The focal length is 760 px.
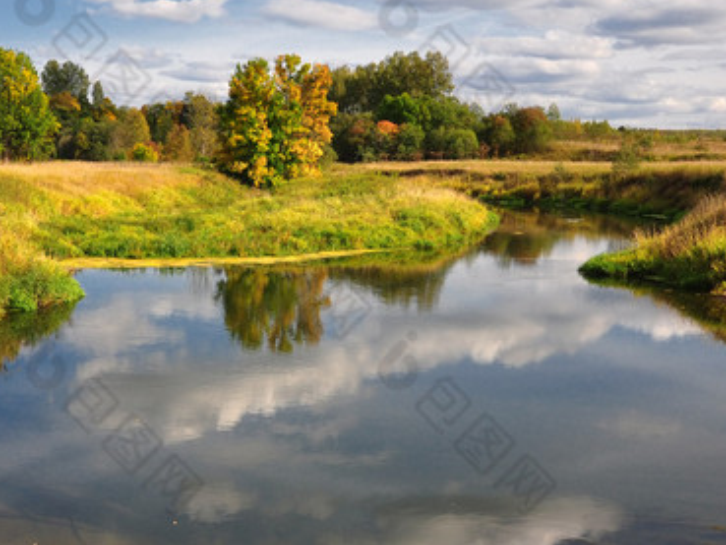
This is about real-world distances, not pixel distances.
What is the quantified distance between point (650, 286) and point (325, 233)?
1314 centimetres

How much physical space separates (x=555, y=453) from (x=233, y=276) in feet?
50.4

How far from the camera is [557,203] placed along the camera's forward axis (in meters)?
62.6

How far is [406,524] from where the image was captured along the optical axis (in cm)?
933

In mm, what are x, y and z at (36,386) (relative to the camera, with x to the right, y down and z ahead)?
(-6007, 2111, 13455)

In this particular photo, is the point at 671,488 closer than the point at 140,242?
Yes

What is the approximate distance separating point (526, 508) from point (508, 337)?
9084 millimetres

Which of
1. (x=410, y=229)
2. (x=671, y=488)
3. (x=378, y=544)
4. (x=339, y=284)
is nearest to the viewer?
(x=378, y=544)

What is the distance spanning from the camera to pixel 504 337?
61.9 feet

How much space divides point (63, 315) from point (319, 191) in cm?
3074

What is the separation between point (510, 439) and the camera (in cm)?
1231

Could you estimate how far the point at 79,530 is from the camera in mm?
8561

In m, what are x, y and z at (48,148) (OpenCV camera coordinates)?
(-28.36, -11.16, 65.10)

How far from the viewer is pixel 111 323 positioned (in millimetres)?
18108

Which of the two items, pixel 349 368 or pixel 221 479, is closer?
pixel 221 479

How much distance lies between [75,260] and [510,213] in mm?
35668

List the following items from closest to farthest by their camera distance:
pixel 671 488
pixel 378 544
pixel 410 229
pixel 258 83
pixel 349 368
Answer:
1. pixel 378 544
2. pixel 671 488
3. pixel 349 368
4. pixel 410 229
5. pixel 258 83

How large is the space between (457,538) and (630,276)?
65.4 ft

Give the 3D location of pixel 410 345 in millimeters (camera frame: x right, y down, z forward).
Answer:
(1043, 1651, 17618)

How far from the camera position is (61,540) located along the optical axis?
8.31 meters

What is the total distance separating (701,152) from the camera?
76.3 meters

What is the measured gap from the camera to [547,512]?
9937mm

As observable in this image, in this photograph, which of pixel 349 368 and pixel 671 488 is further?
pixel 349 368
